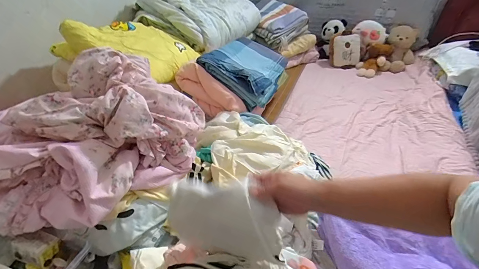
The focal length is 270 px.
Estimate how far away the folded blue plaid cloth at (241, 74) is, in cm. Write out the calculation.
Edges: (205, 53), (263, 107)
Real size: about 32.0 cm
Size in the image = sqrt((263 - 205)^2 + (107 - 53)^2) = 79 px
Depth = focal length * real size / size in the image = 270 * 32.0 / 79 = 109.4 cm
